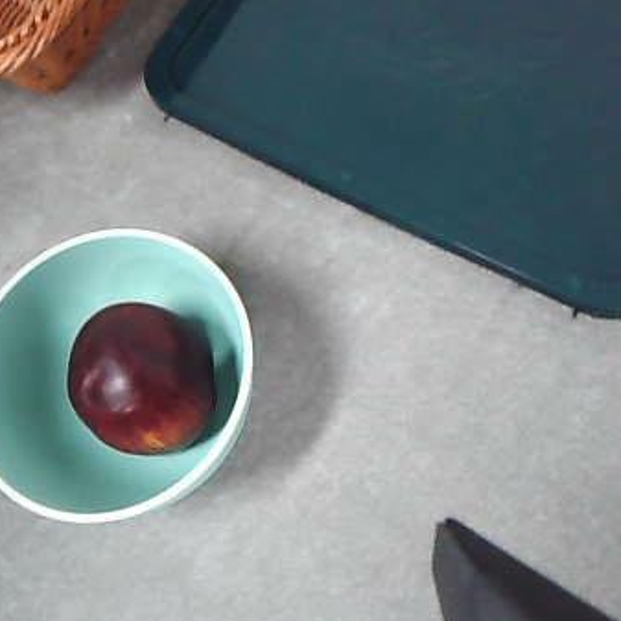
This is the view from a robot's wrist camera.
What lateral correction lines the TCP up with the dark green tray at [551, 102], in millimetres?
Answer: 150 mm to the right
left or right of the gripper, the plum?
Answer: Left
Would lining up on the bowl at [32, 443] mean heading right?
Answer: No
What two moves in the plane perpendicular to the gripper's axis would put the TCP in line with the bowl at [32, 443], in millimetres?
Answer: 73 mm to the left, 88 mm down
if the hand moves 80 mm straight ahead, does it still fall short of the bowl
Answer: Yes
